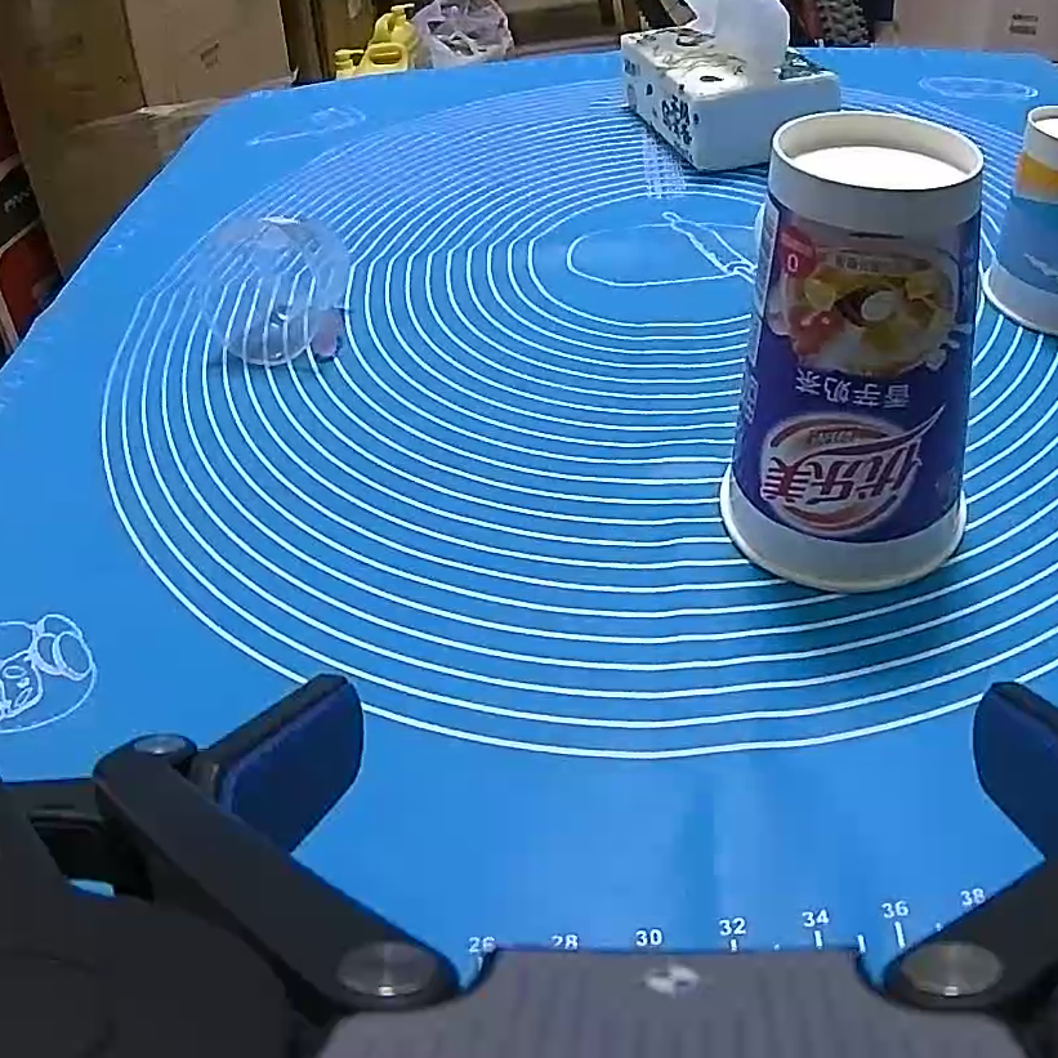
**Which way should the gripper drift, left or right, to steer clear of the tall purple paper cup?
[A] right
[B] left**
B

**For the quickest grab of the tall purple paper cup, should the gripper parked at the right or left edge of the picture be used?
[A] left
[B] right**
B

